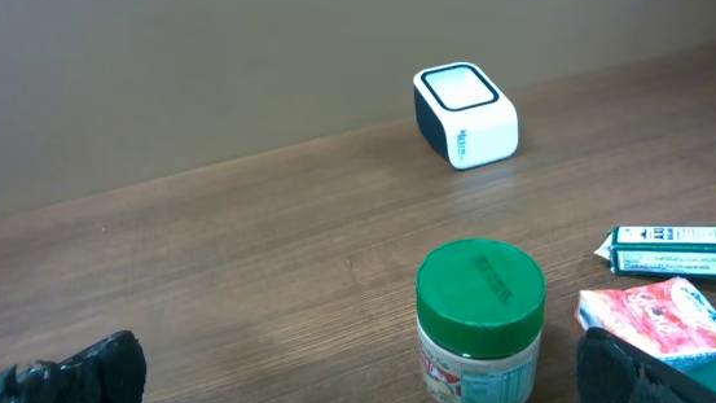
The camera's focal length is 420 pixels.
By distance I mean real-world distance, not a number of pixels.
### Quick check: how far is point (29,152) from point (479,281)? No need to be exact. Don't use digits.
Fifty-nine centimetres

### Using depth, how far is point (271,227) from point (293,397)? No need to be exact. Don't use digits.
Twenty centimetres

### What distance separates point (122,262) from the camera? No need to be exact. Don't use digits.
Forty-three centimetres

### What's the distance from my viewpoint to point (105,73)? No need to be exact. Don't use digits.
Fifty-two centimetres

